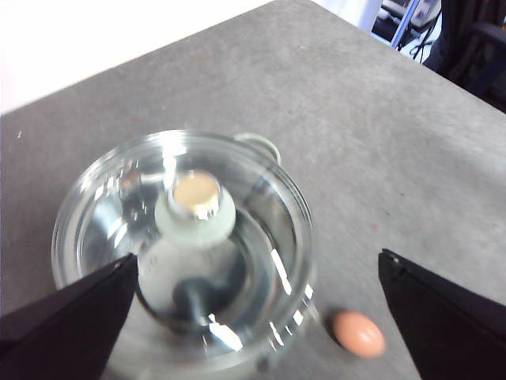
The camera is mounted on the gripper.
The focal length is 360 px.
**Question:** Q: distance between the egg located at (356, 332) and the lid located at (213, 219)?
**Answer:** approx. 22.6 cm

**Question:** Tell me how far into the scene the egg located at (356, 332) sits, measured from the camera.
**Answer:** approx. 41.1 cm

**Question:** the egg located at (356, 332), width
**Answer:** approx. 4.4 cm

